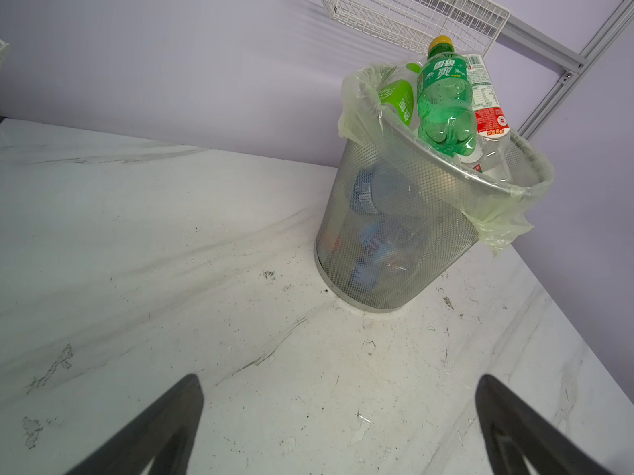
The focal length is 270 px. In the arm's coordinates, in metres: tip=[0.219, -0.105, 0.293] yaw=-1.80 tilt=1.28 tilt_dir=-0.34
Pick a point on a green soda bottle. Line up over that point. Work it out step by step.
Green soda bottle: at (449, 121)
Spot straight below the gripper: below the picture
Error right in the picture ~ 0.117 m
Error up in the picture ~ 0.253 m
Picture right, in the arm's axes = (cos(yaw), sin(yaw)) = (cos(-1.80), sin(-1.80)) = (-0.227, -0.974)
Picture up, in the arm's axes = (-sin(yaw), cos(yaw)) = (0.974, -0.227)
Move = error right * picture right + error up * picture up = 0.117 * (-0.227, -0.974) + 0.253 * (0.974, -0.227) = (0.220, -0.171) m
Target = tip + move = (0.219, -0.105) + (0.220, -0.171) = (0.439, -0.276) m
Length of the move = sqrt(0.220**2 + (-0.171)**2) = 0.279 m
Lined up before the move (within 0.02 m)? 0.279 >= 0.02, so no
